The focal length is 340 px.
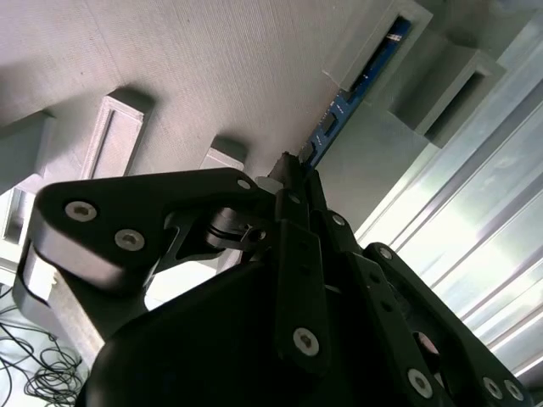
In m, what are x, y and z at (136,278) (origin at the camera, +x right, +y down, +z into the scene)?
(-0.029, 0.017, 0.072)

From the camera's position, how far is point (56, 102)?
149 millimetres

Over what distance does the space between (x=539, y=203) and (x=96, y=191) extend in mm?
214

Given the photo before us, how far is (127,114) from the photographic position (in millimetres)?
141

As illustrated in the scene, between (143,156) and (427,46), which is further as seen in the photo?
(143,156)

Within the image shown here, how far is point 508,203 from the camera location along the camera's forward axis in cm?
18.2

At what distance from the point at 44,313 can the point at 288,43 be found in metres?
0.123

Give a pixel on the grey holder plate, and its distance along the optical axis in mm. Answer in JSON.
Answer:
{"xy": [213, 69], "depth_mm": 141}

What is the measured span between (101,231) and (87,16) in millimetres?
104

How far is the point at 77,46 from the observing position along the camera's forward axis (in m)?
0.137

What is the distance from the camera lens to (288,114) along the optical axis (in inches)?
5.94

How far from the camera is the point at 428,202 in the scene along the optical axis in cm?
18.1

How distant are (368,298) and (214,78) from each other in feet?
0.356

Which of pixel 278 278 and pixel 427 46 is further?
pixel 427 46

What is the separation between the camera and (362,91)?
0.124m

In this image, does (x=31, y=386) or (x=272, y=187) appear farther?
(x=31, y=386)

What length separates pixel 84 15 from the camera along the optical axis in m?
0.131

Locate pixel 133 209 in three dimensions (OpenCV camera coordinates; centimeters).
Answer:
(-3.4, 0.2, 8.4)
